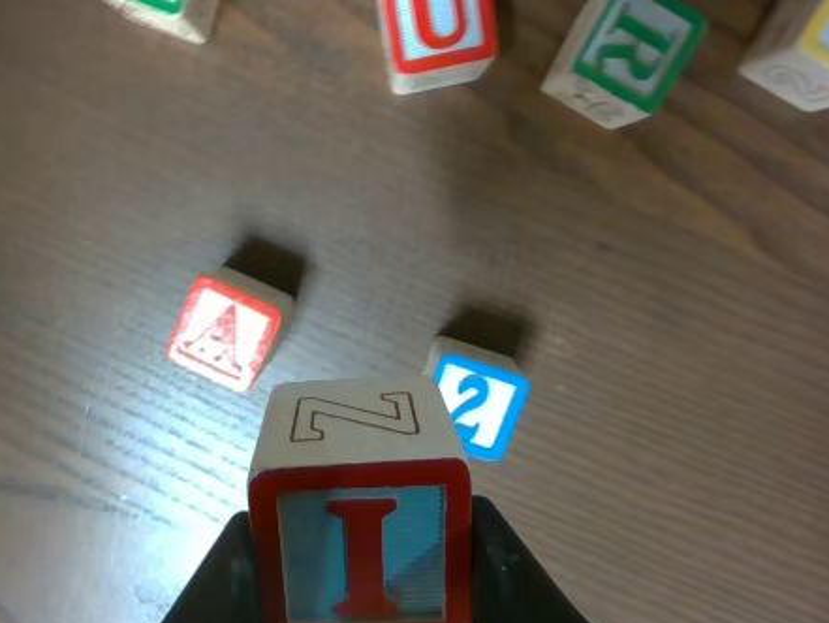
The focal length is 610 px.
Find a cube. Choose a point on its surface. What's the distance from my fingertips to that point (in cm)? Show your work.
Where the fingertips would meet: pixel (344, 560), depth ≈ 9.5 cm
Cube: pixel (358, 486), depth ≈ 8.1 cm
Ahead = object depth − fingertip depth = 8.1 − 9.5 = -1.4 cm
Right of the fingertips ≈ 0.2 cm
Down from the fingertips ≈ -1.5 cm
Total distance = √(ahead² + right² + down²) = √((-1.4)² + 0.2² + (-1.5)²) = 2.1 cm
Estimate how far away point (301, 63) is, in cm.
20.5
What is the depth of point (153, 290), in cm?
22.3
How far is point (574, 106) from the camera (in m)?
0.199
